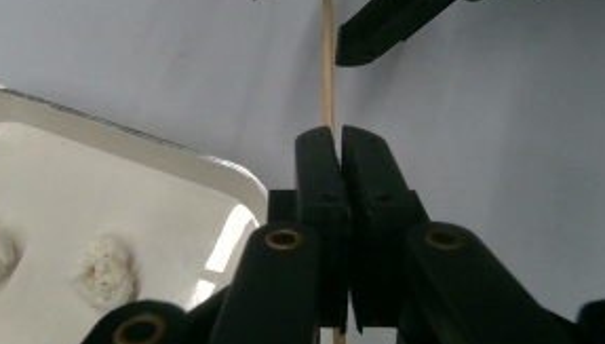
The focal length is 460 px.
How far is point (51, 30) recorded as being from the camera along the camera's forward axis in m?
0.196

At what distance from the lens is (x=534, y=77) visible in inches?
7.12

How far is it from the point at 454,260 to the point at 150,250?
0.128 meters

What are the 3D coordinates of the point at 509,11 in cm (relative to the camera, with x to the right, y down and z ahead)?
(8.6, -6.7, 18.9)

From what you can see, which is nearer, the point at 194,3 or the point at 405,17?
the point at 405,17

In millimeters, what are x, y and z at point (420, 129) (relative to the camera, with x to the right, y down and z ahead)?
(45, -17, 178)

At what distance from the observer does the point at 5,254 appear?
6.35 inches

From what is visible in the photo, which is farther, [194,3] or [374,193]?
[194,3]

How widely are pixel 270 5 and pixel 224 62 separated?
0.109ft

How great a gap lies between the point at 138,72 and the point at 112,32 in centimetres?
2.4

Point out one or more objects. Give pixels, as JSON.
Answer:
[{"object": "thin wooden skewer", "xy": [327, 34]}]

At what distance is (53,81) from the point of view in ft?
0.622

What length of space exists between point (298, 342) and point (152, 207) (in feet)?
0.428

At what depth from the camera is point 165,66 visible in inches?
7.45

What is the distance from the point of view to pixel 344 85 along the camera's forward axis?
0.603ft

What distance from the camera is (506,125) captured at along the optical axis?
0.578ft

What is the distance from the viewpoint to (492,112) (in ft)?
0.584

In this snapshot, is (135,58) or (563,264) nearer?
(563,264)
